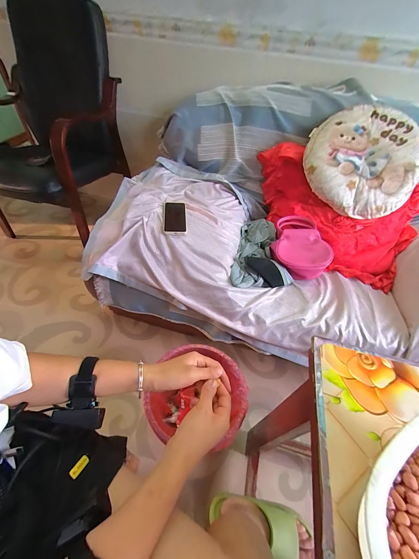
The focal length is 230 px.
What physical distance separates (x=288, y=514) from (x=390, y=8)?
1.765 metres

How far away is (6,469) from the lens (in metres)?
0.302

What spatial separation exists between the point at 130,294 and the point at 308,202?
2.481ft

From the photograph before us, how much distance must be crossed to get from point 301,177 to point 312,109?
27.9 centimetres

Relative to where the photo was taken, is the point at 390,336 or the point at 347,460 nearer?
the point at 347,460

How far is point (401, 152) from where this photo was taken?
795 mm

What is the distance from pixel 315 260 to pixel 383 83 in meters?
0.928

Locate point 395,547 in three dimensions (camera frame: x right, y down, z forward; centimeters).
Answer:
(16.7, 24.2, 20.5)

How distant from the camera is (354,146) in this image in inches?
32.93

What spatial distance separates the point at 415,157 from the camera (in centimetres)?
78.1

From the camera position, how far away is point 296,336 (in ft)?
2.345

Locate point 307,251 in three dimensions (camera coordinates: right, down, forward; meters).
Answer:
(0.336, -0.096, 0.812)

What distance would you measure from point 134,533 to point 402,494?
280mm

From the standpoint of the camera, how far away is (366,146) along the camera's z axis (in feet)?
2.719

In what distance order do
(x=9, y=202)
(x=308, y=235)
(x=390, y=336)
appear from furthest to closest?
(x=9, y=202) → (x=308, y=235) → (x=390, y=336)

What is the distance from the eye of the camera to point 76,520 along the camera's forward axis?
24.8cm

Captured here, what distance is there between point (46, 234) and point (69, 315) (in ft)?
2.127

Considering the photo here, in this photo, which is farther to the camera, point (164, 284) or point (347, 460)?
point (164, 284)

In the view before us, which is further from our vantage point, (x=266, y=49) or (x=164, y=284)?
(x=266, y=49)

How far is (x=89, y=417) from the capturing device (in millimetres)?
341

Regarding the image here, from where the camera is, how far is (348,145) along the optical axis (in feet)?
2.750

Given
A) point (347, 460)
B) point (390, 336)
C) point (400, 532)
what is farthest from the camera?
point (390, 336)

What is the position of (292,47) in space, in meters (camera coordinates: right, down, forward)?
(0.342, -0.959, 1.011)
